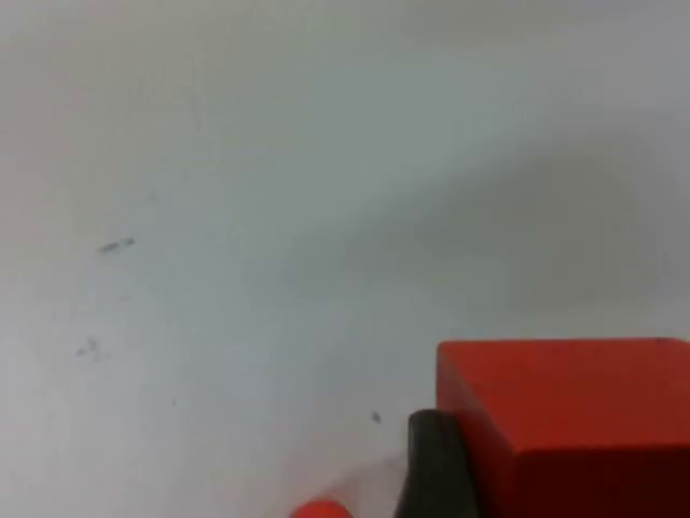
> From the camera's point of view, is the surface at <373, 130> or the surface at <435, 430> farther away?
the surface at <373, 130>
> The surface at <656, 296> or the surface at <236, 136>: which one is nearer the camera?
the surface at <236, 136>
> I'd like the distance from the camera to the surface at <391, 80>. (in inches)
~8.5 inches
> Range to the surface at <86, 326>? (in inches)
~8.6 inches
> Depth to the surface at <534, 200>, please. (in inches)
~9.1 inches
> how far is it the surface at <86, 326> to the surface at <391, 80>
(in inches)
~5.1 inches
